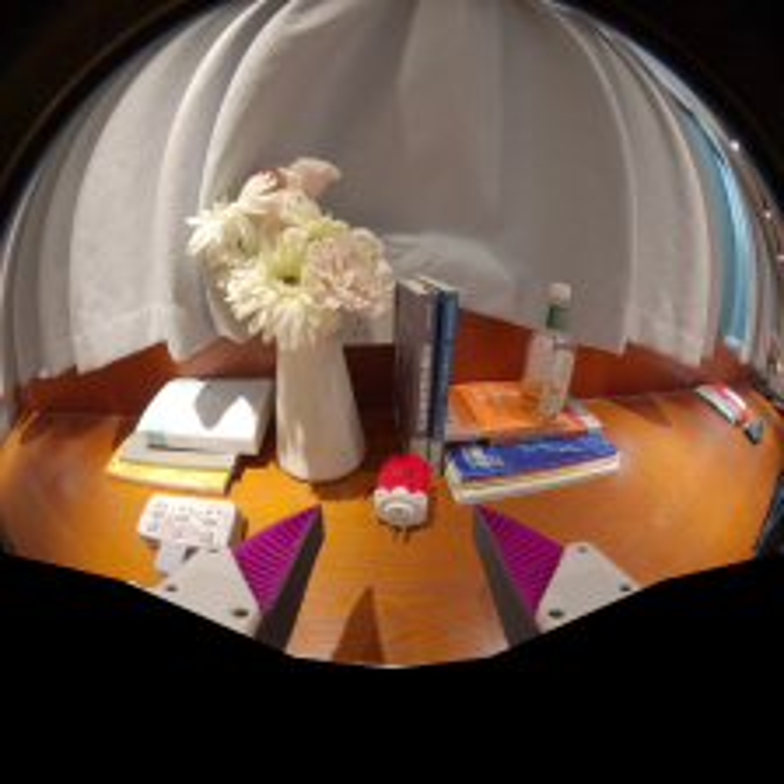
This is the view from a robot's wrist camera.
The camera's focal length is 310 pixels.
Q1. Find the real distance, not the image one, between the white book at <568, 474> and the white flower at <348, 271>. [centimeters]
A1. 38.5

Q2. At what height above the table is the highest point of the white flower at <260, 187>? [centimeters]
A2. 37.9

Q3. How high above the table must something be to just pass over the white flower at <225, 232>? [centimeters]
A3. 34.1

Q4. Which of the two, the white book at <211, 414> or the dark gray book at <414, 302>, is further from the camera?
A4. white book

